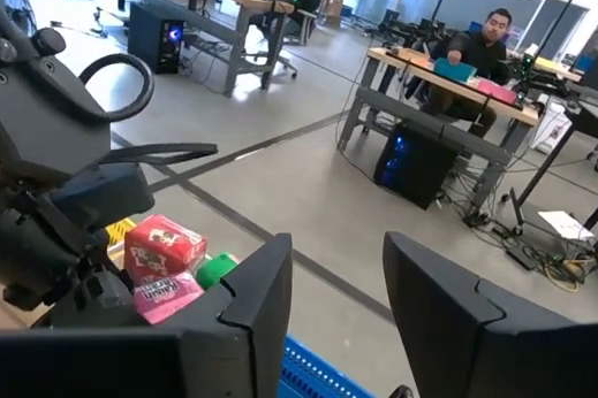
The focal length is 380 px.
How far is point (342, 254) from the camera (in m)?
2.029
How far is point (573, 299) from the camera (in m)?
2.319
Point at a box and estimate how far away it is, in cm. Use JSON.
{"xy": [165, 247], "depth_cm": 37.2}
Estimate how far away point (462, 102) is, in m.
2.920
